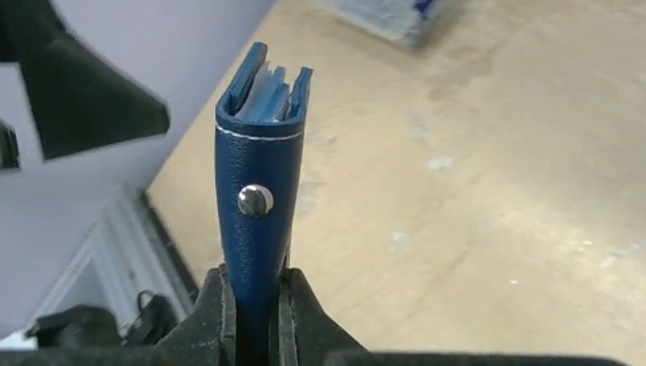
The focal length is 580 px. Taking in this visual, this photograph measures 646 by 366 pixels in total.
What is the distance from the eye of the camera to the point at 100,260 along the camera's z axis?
28.57 inches

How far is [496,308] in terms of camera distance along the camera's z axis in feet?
1.321

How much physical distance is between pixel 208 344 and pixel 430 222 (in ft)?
1.239

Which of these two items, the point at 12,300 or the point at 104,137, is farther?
the point at 12,300

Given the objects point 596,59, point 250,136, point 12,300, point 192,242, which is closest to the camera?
point 250,136

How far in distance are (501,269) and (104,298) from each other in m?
0.491

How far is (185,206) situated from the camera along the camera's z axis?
0.662m

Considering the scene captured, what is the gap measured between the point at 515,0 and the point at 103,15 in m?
0.425

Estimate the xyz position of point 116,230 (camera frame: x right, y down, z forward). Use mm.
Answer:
(-268, 62, 729)

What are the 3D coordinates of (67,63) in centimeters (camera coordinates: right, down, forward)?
(-11.6, -5.4, 24.8)

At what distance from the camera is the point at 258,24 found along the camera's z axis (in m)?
0.714

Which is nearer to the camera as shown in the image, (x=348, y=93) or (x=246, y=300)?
(x=246, y=300)

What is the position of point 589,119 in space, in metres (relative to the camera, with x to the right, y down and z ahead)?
(0.178, -0.043, 0.403)

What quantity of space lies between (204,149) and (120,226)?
16.2 centimetres

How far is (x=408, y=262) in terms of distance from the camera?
45.4 cm

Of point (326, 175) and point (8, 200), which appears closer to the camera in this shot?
point (326, 175)

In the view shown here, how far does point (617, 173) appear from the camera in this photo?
0.381 m

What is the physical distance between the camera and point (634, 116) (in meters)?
0.386

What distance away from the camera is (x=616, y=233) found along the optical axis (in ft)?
1.218

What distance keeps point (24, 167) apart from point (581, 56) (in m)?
0.604

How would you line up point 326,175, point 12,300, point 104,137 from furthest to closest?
point 12,300 > point 326,175 > point 104,137

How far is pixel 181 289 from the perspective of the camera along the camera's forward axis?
0.612 meters

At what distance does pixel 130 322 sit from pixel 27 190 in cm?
21.6
